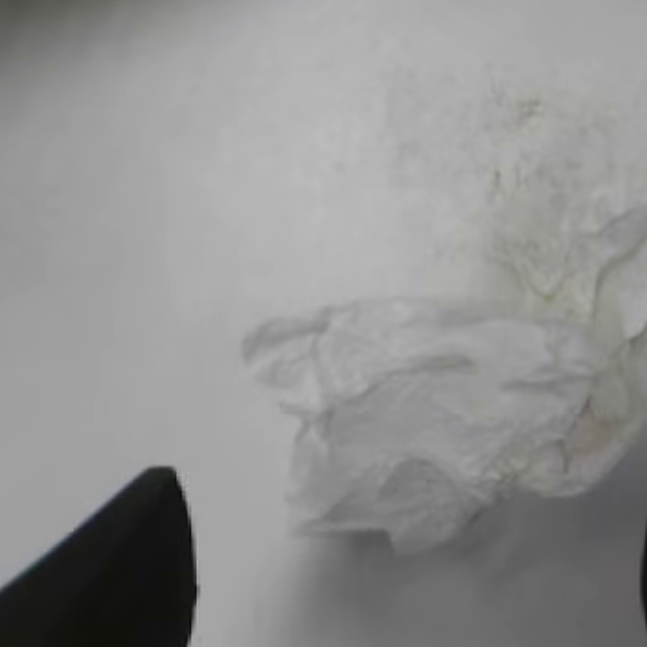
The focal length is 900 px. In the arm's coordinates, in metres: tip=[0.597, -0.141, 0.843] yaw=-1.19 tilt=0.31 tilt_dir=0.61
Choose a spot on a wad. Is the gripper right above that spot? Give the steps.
Wad: at (482, 394)
Going straight down, the gripper lands at: (437, 442)
Gap right in the picture ≈ 0.009 m
Gap up in the picture ≈ 0.009 m
Picture right, in the arm's axes = (cos(yaw), sin(yaw)) = (cos(-1.19), sin(-1.19)) = (0.372, -0.928)
Picture up, in the arm's axes = (-sin(yaw), cos(yaw)) = (0.928, 0.372)
Move = gap right × picture right + gap up × picture up = 0.009 × (0.372, -0.928) + 0.009 × (0.928, 0.372) = (0.012, -0.005) m
New position = tip + move = (0.597, -0.141) + (0.012, -0.005) = (0.609, -0.146) m
Distance to move = √(0.012² + (-0.005)²) = 0.013 m
Lined up (within 0.02 m)? 0.013 < 0.02, so yes
